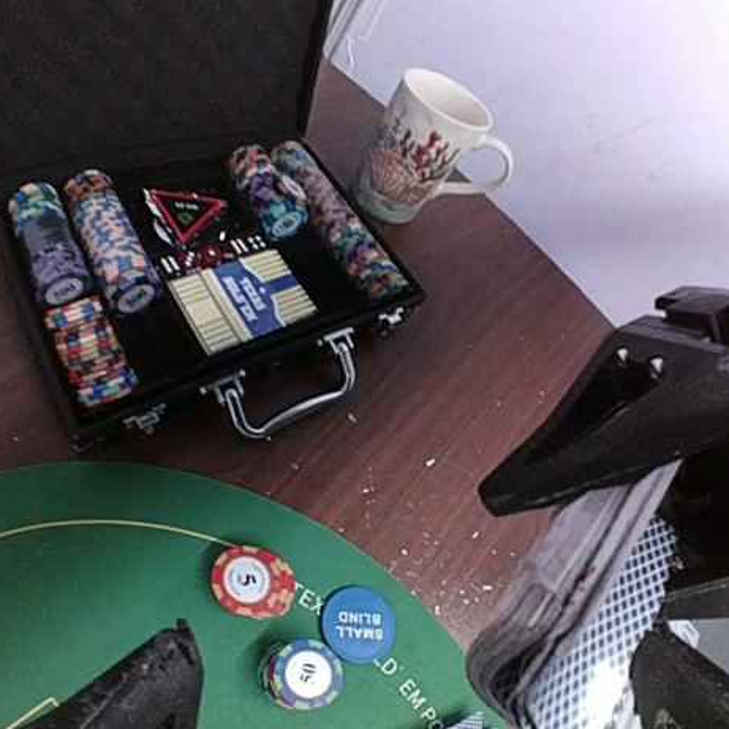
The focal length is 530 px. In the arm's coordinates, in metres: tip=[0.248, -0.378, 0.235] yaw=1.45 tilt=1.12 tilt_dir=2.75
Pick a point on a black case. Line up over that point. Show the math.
Black case: at (135, 89)
Where the gripper would land: (231, 691)
Gap right in the image ≈ -0.180 m
Gap up in the image ≈ 0.365 m
Image right, in the arm's axes = (cos(yaw), sin(yaw)) = (cos(1.45), sin(1.45)) = (0.121, 0.993)
Image up, in the arm's axes = (-sin(yaw), cos(yaw)) = (-0.993, 0.121)
Move = gap right · image right + gap up · image up = -0.180 · (0.121, 0.993) + 0.365 · (-0.993, 0.121) = (-0.384, -0.135) m
Goal = tip + move = (0.248, -0.378) + (-0.384, -0.135) = (-0.136, -0.513) m
Length of the move = √((-0.384)² + (-0.135)²) = 0.407 m
Lined up to begin with (within 0.02 m)? 0.407 ≥ 0.02, so no
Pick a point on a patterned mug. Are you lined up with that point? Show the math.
Patterned mug: at (437, 120)
Where the gripper would land: (231, 691)
Gap right in the image ≈ 0.059 m
Gap up in the image ≈ 0.416 m
Image right, in the arm's axes = (cos(yaw), sin(yaw)) = (cos(1.45), sin(1.45)) = (0.121, 0.993)
Image up, in the arm's axes = (-sin(yaw), cos(yaw)) = (-0.993, 0.121)
Move = gap right · image right + gap up · image up = 0.059 · (0.121, 0.993) + 0.416 · (-0.993, 0.121) = (-0.406, 0.109) m
Goal = tip + move = (0.248, -0.378) + (-0.406, 0.109) = (-0.158, -0.269) m
Length of the move = √((-0.406)² + 0.109²) = 0.420 m
Lined up (within 0.02 m)? 0.420 ≥ 0.02, so no
